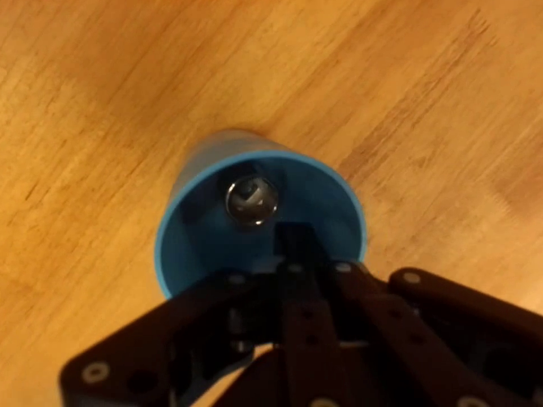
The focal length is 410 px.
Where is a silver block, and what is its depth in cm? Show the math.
Location: (252, 200)
Edges: (225, 201), (278, 201)
Size in pixels = 278 - 225 = 53 px
Real size: about 2.7 cm
Distance = focal length * real size / size in pixels = 410 * 2.7 / 53 = 20.9 cm
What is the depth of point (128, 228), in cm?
22.7
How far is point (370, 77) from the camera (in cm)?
21.0
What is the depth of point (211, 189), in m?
0.215
